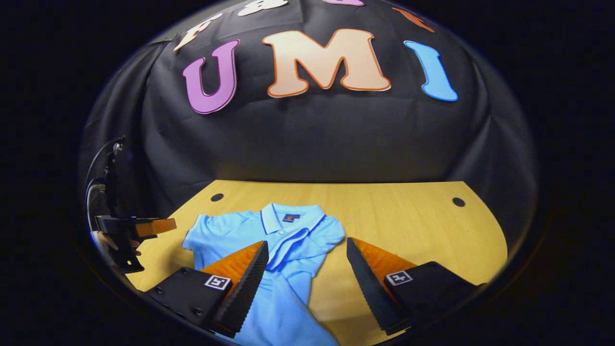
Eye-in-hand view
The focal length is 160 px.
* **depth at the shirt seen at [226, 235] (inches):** 12
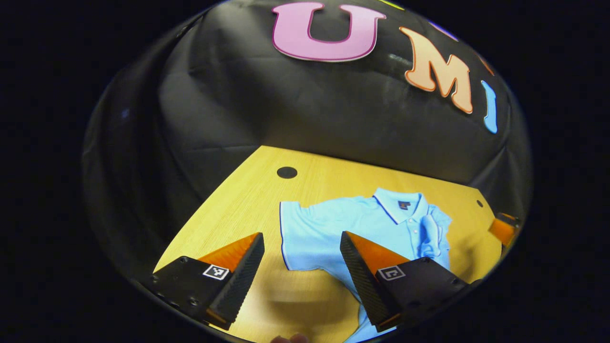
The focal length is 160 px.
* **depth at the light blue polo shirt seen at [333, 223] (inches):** 10
